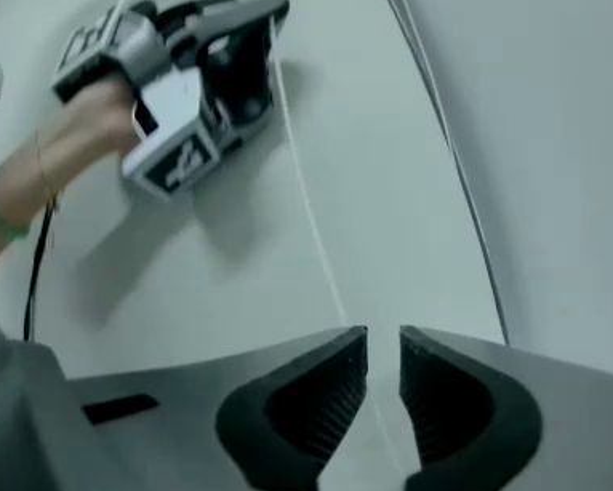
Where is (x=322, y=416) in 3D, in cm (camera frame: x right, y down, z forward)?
(0.3, 6.1, 8.0)

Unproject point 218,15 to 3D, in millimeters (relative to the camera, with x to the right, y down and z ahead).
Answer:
(-72, -150, 125)

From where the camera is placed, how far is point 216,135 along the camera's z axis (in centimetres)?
17.7

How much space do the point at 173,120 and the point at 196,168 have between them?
0.048 metres

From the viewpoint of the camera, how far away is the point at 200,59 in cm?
15.3

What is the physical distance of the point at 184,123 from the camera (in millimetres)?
128

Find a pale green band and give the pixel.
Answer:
(4, 210)

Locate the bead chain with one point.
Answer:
(314, 227)

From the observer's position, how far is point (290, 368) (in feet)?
0.235

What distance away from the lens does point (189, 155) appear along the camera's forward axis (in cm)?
15.7

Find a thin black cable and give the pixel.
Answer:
[34, 272]

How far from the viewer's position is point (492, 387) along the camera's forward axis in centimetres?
4.6

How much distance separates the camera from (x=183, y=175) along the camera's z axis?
0.170 m

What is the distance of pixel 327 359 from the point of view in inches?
3.19
